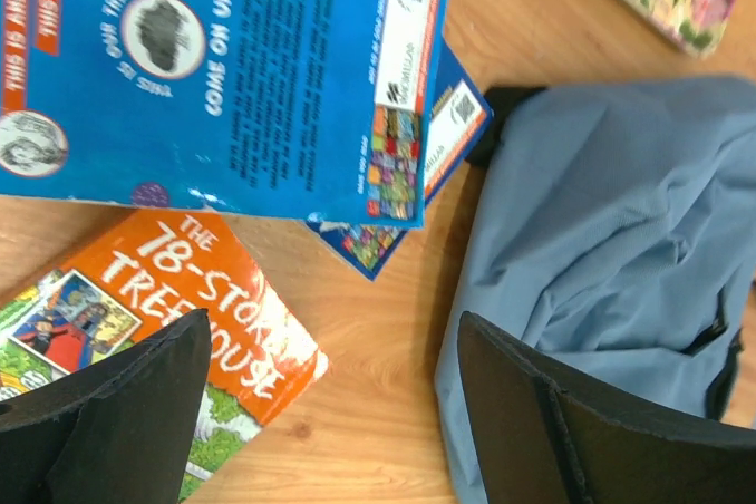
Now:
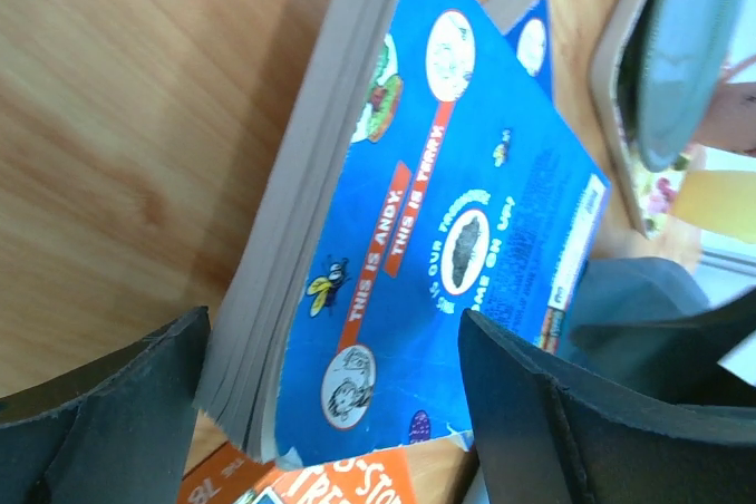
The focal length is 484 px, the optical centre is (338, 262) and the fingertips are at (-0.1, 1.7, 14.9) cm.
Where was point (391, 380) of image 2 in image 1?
[94, 149]
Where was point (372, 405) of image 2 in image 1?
[69, 165]
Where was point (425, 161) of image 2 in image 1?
out of view
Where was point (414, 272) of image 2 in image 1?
[84, 52]
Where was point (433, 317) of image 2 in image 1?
[135, 96]
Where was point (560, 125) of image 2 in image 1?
out of view
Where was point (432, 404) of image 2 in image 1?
[169, 179]
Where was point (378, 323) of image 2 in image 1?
[51, 96]
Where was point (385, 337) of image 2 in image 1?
[68, 109]
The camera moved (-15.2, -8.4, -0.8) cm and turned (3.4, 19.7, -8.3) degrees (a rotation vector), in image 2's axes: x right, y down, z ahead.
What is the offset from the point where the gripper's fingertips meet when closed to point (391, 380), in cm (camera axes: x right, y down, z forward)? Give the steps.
In image 1: (94, 149)
Lens distortion: small
With the camera's turn undone = (94, 149) rotated by (-3.4, -19.7, 8.3) degrees = (-138, 95)
Disparity in x = -138 − 391 = -529 px
Pixels from centre = -138 − 338 = -476 px
Depth = (focal length × move right − pixels from centre × move ahead) / disparity = (484 × (-15.2) − (-476) × (-0.8)) / (-529) = (-7356.8 − 380.8) / (-529) = -7737.6 / (-529) = 14.6 cm
Right of the camera = (x − centre x) × depth / focal length = (391 − 338) × 14.6 / 484 = 1.6 cm
Down from the camera = (y − centre y) × depth / focal length = (380 − 262) × 14.6 / 484 = 3.6 cm
Offset = (right, down, depth) − fingertips = (1.6, 3.6, 14.6) − (-0.1, 1.7, 14.9) = (1.7, 1.9, -0.3) cm
Would closing now pinch that exact spot? yes
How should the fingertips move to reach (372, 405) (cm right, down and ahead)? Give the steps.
In image 1: (69, 165)
Lens distortion: small
With the camera's turn undone = (69, 165) rotated by (-3.4, -19.7, 8.3) degrees = (-183, 106)
Disparity in x = -183 − 372 = -555 px
Pixels from centre = -183 − 338 = -521 px
Depth = (focal length × move right − pixels from centre × move ahead) / disparity = (484 × (-15.2) − (-521) × (-0.8)) / (-555) = (-7356.8 − 416.8) / (-555) = -7773.6 / (-555) = 14.0 cm
Right of the camera = (x − centre x) × depth / focal length = (372 − 338) × 14.0 / 484 = 1.0 cm
Down from the camera = (y − centre y) × depth / focal length = (405 − 262) × 14.0 / 484 = 4.1 cm
Offset = (right, down, depth) − fingertips = (1.0, 4.1, 14.0) − (-0.1, 1.7, 14.9) = (1.1, 2.4, -0.9) cm
Would closing now pinch that exact spot? yes
